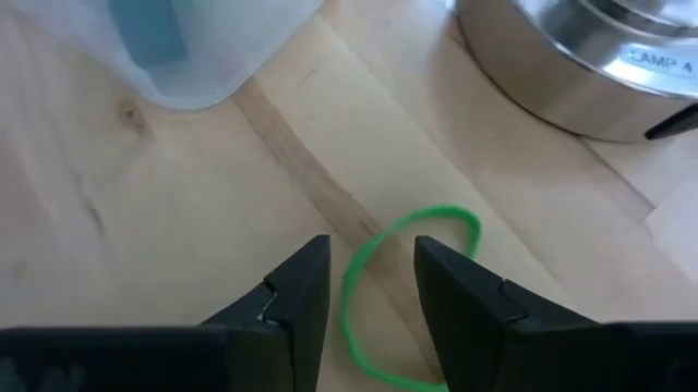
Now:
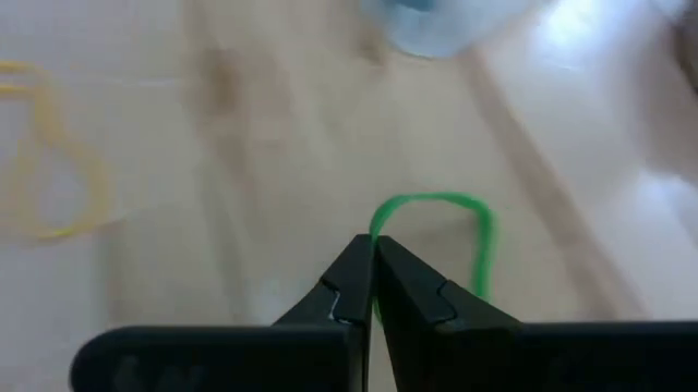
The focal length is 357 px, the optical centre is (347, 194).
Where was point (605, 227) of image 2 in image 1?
hidden
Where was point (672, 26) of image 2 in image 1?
[454, 16]
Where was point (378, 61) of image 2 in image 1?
[144, 127]
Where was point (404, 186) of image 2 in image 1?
[188, 269]
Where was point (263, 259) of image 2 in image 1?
out of view
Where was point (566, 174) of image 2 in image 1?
[373, 201]
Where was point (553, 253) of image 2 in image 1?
[372, 296]
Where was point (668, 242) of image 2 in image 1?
[490, 245]
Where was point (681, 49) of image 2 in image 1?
[466, 37]
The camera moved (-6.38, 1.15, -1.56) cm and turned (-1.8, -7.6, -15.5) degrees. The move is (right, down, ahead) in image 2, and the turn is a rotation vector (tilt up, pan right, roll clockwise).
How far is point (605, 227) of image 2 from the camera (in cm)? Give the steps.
Same point in image 1: hidden, so can't triangulate
Depth by eye ≈ 13.9 cm
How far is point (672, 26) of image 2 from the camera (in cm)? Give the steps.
Same point in image 1: (454, 16)
Lens distortion: small
Corrected for the turn = (454, 16) rotated by (1.8, 7.6, 15.5) degrees = (560, 35)
Parallax in x = 560 - 672 = -112 px
Pixels from centre = 560 - 347 = 213 px
Depth = (focal length · move right - pixels from centre · move ahead) / parallax = (357 · (-6.38) - 213 · (-1.56)) / (-112) = (-2277.66 - (-332.28)) / (-112) = -1945.38 / (-112) = 17.4 cm
